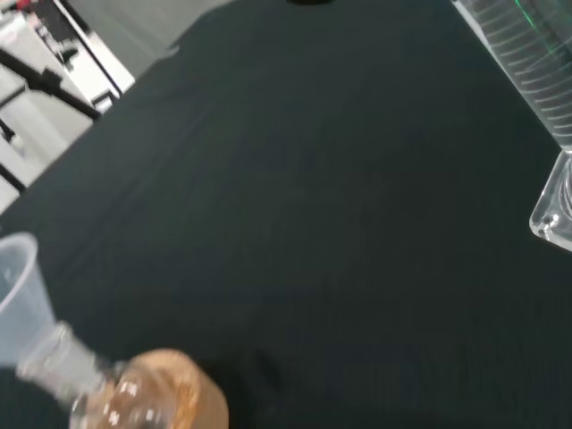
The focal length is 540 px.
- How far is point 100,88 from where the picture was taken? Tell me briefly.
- Depth: 2.383 meters.
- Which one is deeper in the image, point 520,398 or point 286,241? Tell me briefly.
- point 286,241
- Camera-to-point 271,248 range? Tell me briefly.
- 0.375 meters.
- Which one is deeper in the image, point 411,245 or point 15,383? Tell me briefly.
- Farther: point 15,383
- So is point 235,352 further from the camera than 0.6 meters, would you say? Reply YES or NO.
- NO
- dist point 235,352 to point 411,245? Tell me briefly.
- 0.120 meters
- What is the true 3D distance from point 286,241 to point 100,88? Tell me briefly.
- I get 2.242 meters.
